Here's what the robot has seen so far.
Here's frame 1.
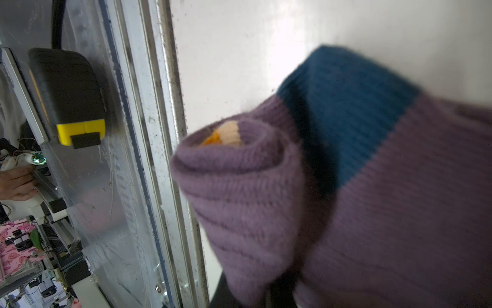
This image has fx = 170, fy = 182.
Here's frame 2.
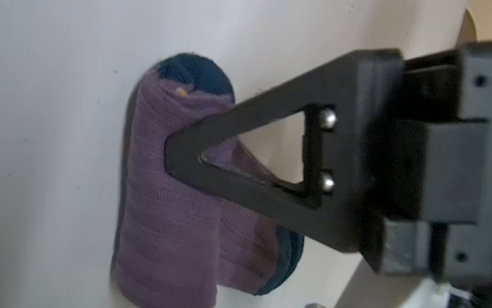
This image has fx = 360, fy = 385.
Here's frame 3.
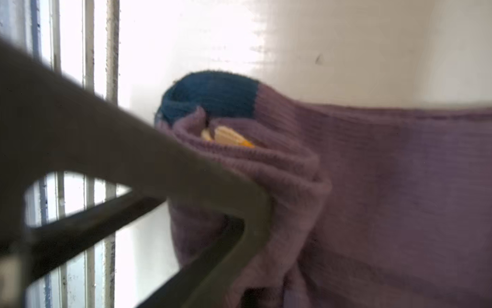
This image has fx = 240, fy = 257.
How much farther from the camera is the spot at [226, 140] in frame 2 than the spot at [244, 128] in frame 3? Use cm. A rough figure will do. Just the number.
5

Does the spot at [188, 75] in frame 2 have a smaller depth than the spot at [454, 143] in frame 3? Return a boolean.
False

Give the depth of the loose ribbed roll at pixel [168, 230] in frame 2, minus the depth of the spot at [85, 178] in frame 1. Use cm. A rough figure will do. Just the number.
-12

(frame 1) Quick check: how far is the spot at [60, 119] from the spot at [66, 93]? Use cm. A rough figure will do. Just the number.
2

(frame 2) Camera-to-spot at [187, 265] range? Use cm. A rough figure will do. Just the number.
15

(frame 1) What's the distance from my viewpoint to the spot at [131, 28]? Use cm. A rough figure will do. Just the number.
11

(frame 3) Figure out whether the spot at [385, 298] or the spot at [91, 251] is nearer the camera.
spot at [385, 298]

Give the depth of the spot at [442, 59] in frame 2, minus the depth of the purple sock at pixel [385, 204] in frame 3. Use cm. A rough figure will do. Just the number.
3

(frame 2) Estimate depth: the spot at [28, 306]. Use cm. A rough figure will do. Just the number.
13

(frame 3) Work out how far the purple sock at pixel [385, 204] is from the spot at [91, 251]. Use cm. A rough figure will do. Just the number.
17

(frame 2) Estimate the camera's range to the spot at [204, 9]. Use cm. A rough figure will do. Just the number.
18

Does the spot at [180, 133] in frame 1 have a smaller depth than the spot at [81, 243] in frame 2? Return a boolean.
True

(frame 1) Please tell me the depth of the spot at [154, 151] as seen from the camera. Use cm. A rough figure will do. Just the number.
14

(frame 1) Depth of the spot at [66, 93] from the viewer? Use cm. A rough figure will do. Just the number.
12

